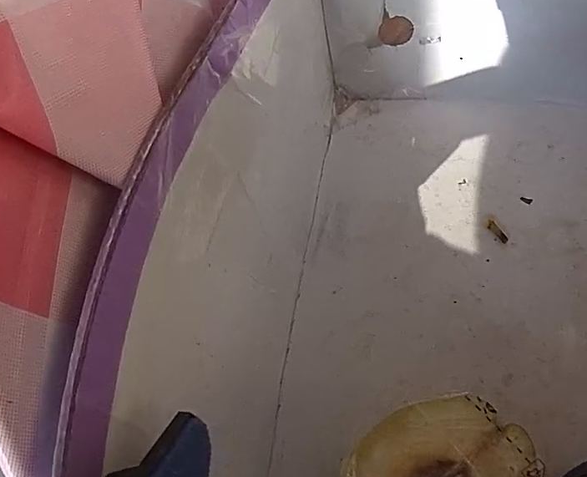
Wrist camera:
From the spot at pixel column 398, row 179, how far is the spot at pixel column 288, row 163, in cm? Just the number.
6.5
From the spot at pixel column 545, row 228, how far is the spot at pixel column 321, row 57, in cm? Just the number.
13.8
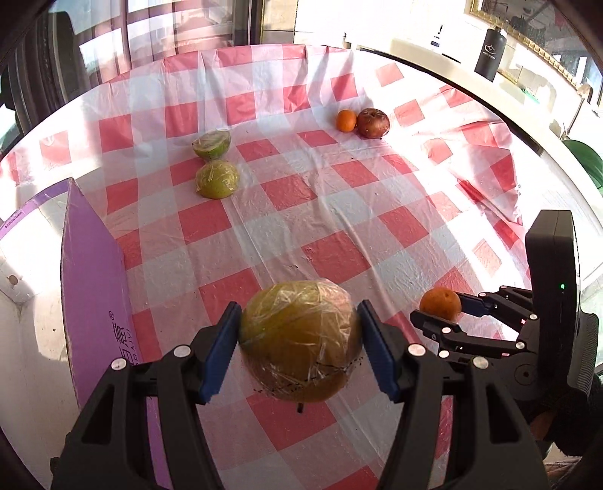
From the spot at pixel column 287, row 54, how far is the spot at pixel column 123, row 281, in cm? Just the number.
42.5
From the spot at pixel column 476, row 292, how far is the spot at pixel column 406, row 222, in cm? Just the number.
14.0
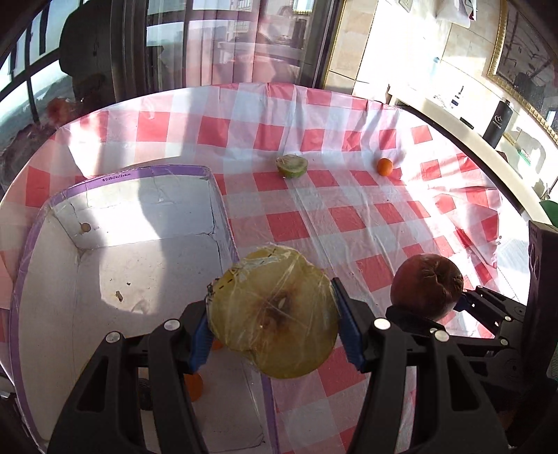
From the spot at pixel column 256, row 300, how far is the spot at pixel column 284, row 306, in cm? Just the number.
1.2
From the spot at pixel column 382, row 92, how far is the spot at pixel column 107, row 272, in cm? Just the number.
88.9
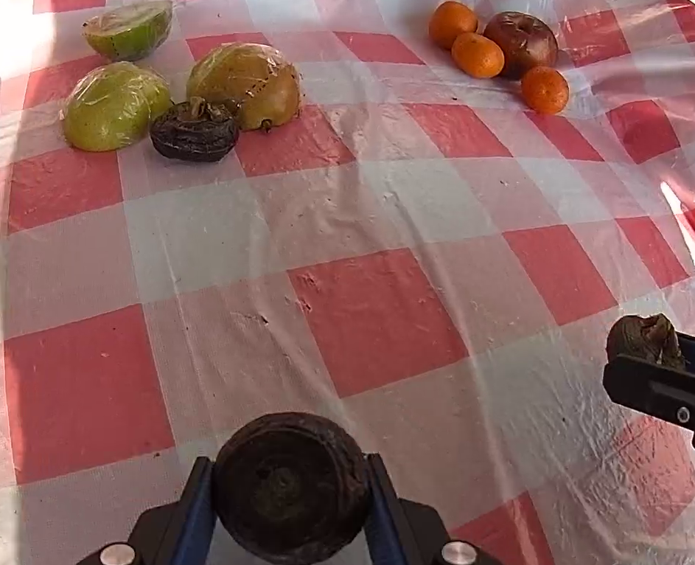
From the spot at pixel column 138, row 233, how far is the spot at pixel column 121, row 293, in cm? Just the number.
3.1
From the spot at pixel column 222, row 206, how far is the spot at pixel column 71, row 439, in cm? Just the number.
11.4
